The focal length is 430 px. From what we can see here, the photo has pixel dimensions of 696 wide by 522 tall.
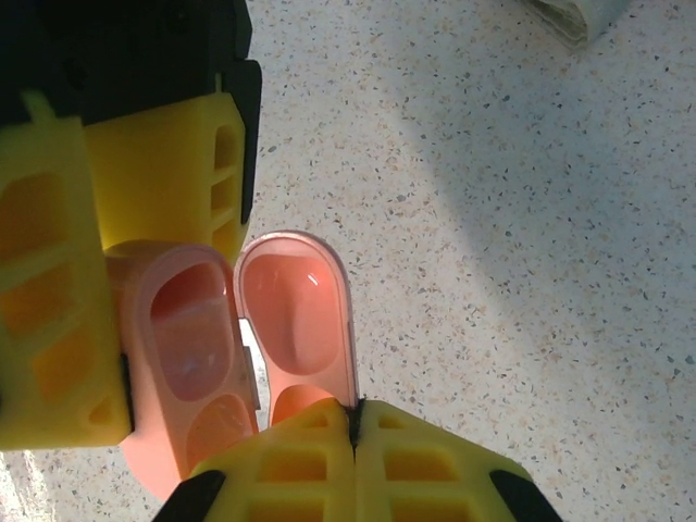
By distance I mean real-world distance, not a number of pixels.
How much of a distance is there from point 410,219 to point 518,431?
0.128 metres

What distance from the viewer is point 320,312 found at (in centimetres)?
8.8

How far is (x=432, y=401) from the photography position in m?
0.231

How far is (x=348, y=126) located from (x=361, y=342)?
0.128m

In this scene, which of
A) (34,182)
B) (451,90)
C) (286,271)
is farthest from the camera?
(451,90)

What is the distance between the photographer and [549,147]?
239mm

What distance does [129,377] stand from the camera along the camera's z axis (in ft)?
0.260

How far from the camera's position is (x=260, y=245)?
3.44 inches

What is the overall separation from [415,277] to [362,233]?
0.040 meters

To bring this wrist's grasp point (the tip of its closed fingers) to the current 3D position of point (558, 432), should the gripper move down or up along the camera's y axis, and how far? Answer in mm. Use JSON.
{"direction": "down", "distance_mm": 52}

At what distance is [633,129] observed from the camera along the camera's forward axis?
0.766 ft

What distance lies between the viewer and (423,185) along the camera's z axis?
0.808 ft

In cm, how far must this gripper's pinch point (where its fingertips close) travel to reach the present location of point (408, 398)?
14.8

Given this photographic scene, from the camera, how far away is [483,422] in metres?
0.226

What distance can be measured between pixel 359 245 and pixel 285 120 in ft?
0.302

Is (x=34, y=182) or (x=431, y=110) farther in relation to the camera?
(x=431, y=110)

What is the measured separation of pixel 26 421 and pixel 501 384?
0.706 ft

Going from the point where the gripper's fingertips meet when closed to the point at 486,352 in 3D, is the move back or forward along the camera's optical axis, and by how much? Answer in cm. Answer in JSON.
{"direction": "forward", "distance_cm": 13.7}

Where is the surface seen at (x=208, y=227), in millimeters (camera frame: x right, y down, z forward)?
(-36, -9, 107)

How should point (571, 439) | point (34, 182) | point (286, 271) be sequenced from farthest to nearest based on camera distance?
point (571, 439) → point (286, 271) → point (34, 182)

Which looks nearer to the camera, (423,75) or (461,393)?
(461,393)

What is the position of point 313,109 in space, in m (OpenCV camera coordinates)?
(-0.022, -0.096, 0.262)

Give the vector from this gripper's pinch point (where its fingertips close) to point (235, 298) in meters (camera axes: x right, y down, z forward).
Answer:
(-0.027, -0.027, 0.003)

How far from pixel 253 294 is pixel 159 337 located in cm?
2.1

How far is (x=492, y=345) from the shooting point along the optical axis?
0.755 ft

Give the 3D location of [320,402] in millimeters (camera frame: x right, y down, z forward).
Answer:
(-6, 28, 87)

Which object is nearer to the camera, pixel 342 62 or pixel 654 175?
pixel 654 175
